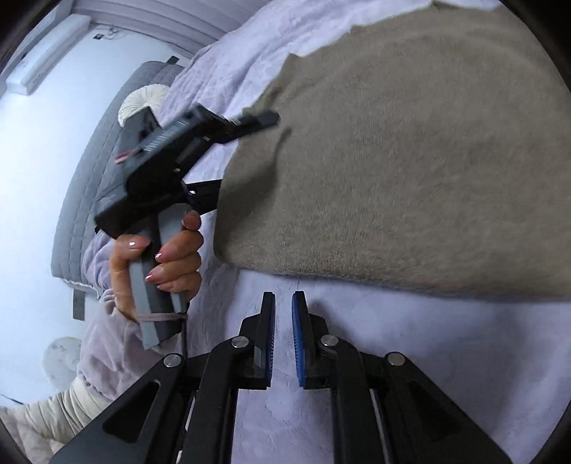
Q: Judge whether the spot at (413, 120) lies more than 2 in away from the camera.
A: yes
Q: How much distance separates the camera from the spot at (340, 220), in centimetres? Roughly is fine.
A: 13 cm
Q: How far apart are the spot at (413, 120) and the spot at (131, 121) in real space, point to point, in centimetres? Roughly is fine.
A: 24 cm
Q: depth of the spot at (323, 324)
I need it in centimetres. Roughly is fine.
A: 10 cm
